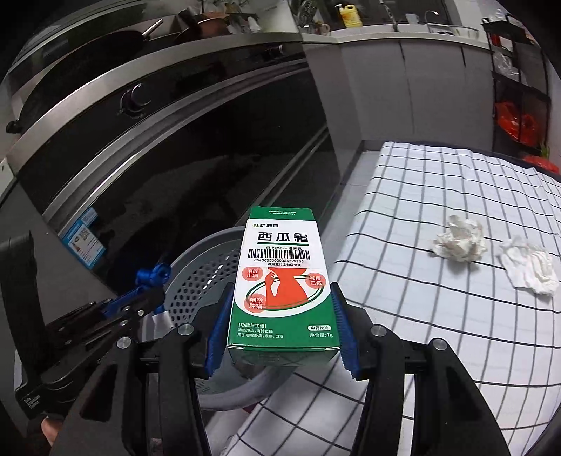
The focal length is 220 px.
- Depth to the point at <279, 218>, please. Report lengths in meters.
- Somewhere near 0.156 m.
- Determine the distance from the crumpled white tissue ball at <459, 239> to the point at <416, 179>. Report lengths in meters.
- roughly 0.180 m
- which is deeper the point at <177, 195> or the black grid at <438, 316>
- The point at <177, 195> is the farther one.
- The crumpled white tissue ball at <459, 239> further away than the point at <255, 174>? Reply YES or NO.
- NO
- Work out how far the point at <416, 179> is from the camera's viewpoint. Report lengths in meters.
- Close to 0.315 m.
